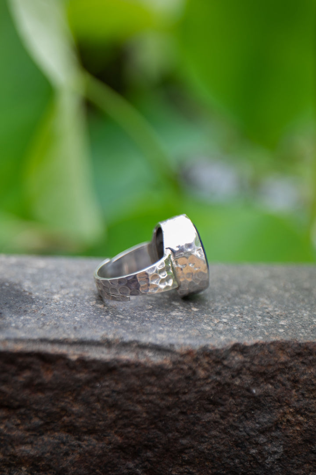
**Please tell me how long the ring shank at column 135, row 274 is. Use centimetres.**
It's about 2 centimetres long.

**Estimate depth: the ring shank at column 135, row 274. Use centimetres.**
Its depth is about 17 centimetres.

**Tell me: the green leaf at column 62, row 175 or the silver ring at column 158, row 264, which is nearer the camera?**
The nearer one is the silver ring.

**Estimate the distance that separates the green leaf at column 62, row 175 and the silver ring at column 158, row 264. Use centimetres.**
It's about 12 centimetres.

